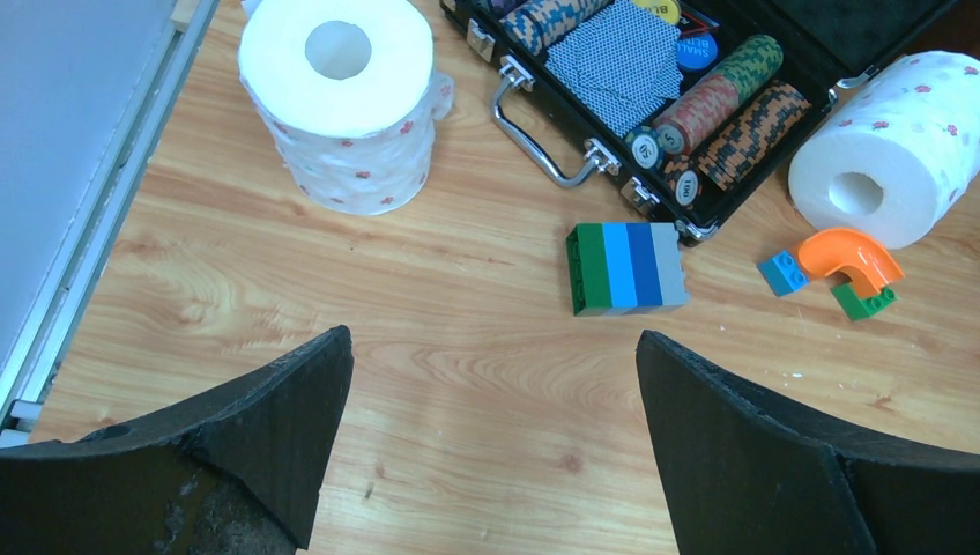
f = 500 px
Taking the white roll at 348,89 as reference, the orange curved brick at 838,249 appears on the right side in the photo.
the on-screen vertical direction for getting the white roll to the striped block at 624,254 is down
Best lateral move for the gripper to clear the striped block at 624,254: left.
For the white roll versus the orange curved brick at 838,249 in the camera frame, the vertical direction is up.
